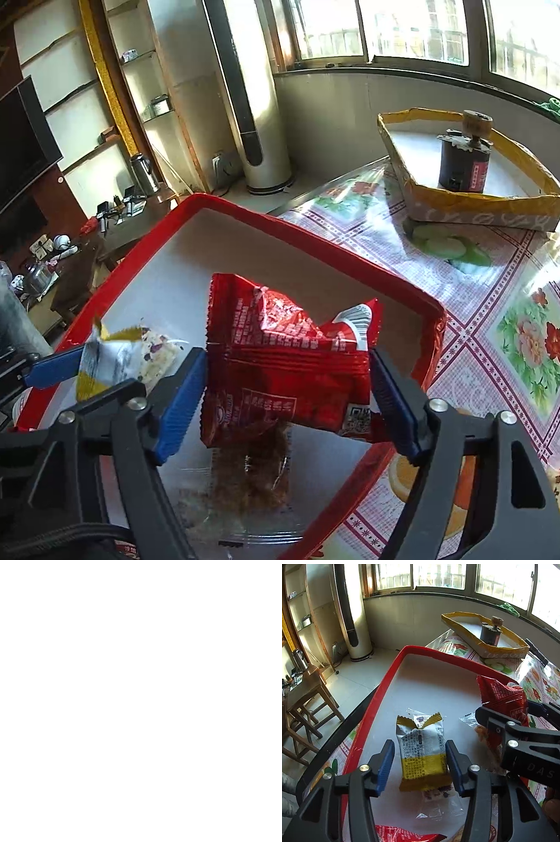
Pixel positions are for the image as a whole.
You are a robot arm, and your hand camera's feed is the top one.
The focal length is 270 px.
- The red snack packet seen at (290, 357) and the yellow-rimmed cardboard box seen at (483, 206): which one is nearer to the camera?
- the red snack packet
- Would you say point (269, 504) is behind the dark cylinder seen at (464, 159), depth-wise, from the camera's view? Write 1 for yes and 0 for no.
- 0
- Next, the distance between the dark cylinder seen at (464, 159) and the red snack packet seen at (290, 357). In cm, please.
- 26.1 centimetres
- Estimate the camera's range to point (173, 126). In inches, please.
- 59.0 inches
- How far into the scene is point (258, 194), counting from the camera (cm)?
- 190.7 centimetres
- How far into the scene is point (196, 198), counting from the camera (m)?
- 0.198 metres
